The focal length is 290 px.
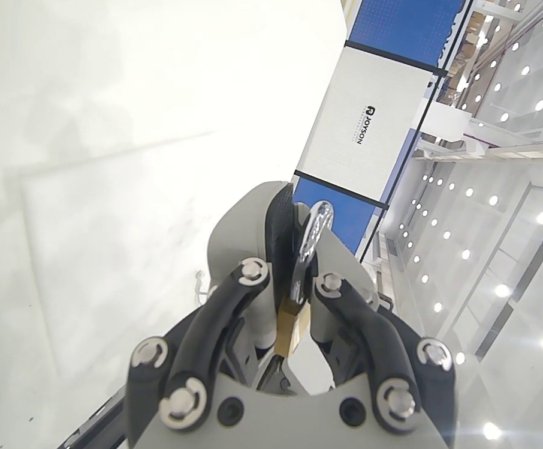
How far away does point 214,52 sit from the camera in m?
0.239

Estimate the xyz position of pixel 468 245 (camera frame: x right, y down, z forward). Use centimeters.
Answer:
(682.4, 75.6, 930.9)

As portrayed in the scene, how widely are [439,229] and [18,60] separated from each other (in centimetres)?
1252.9

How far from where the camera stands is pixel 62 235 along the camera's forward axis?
192 millimetres

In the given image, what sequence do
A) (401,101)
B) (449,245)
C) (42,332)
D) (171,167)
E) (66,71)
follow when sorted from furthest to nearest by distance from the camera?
(449,245)
(401,101)
(171,167)
(42,332)
(66,71)

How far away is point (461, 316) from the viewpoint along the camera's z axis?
28.373 ft

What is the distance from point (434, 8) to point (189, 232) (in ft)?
10.131

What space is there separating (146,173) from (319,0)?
1.142ft

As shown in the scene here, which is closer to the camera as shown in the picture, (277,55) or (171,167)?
(171,167)

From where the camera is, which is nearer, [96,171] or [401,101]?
[96,171]

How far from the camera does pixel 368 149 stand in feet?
9.193

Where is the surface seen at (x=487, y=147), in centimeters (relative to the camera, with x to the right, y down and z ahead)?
(767.5, -270.8, 929.0)

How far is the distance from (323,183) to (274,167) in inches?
104.09

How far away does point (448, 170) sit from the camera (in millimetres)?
11436

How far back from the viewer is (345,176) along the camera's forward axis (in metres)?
2.973

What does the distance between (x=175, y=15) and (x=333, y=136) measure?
9.583 ft

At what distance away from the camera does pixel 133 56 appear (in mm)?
175

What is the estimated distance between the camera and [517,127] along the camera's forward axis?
814.3 centimetres

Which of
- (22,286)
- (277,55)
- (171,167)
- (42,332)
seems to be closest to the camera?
(22,286)

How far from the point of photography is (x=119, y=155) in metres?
0.203

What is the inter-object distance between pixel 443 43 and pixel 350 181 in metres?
1.495

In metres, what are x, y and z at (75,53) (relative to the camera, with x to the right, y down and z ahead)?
(-0.101, -0.087, 0.145)
